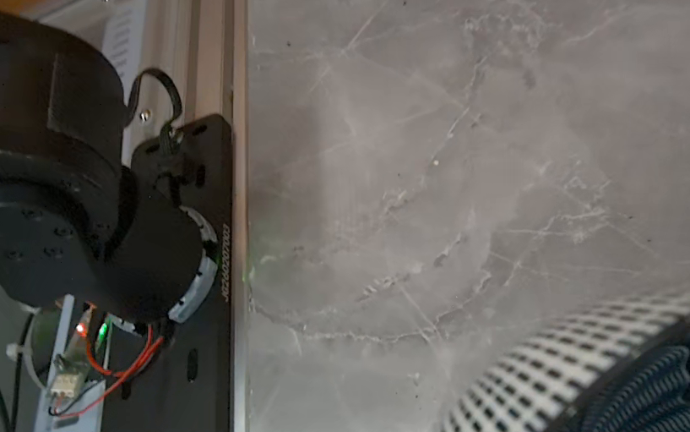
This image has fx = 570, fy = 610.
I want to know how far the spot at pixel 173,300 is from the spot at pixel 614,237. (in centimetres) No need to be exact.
Approx. 21cm.
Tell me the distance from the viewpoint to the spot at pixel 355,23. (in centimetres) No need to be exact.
Approx. 37cm.
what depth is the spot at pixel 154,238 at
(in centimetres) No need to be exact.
Approx. 27cm.
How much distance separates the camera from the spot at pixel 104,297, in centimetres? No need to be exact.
Approx. 26cm.
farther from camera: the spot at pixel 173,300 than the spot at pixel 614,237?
Yes.
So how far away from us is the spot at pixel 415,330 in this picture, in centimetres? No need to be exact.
Approx. 26cm.
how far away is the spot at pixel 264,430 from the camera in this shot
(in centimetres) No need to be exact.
Approx. 27cm.
